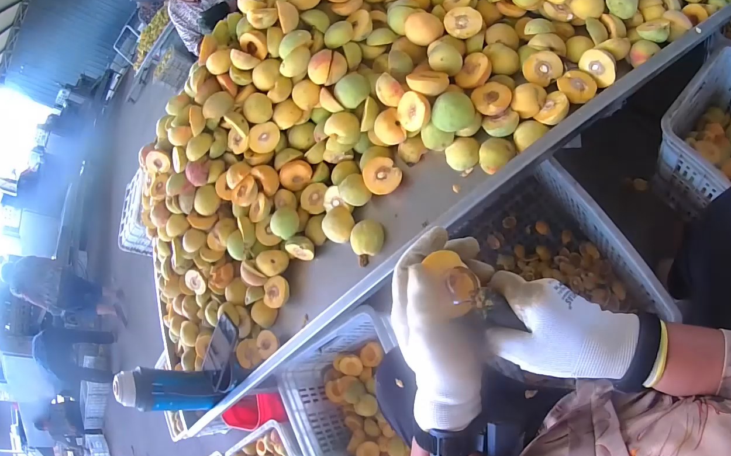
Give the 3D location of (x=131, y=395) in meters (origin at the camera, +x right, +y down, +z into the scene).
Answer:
(-0.521, 0.324, 0.589)

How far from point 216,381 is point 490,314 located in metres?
0.661

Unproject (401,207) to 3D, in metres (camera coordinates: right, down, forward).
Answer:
(0.061, -0.035, 0.606)

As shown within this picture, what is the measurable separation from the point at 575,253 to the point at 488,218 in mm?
248

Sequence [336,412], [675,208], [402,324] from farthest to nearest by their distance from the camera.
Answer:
[336,412] → [675,208] → [402,324]

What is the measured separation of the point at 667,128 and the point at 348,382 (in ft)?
2.990

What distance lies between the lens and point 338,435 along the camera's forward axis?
860mm

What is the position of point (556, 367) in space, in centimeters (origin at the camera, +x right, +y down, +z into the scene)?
(14.9, 10.9, 24.0)

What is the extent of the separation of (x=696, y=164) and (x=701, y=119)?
33.8 centimetres

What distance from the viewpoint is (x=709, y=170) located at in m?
0.415

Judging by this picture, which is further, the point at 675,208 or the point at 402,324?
the point at 675,208

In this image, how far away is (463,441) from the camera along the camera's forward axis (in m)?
0.277

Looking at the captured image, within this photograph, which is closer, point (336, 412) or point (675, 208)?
point (675, 208)

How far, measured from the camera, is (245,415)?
1.051 meters

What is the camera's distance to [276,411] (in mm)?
907

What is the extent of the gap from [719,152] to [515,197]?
1.770ft

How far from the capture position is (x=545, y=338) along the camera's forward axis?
24.5 cm

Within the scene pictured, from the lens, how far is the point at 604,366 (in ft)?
0.722

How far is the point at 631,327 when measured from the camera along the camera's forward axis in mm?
220

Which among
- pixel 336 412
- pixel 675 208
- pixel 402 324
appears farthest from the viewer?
pixel 336 412

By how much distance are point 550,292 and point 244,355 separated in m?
0.653

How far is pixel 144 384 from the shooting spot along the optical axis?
0.604 m
